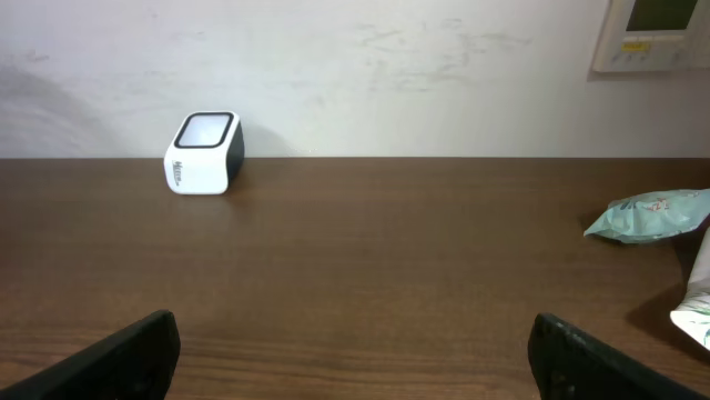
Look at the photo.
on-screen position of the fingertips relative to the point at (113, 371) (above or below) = above
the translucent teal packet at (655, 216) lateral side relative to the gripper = right
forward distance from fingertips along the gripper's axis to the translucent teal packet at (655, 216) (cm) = 26.8
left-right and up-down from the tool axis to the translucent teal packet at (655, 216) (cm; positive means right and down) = [32.1, 10.3]
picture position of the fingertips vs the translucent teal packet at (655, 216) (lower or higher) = lower
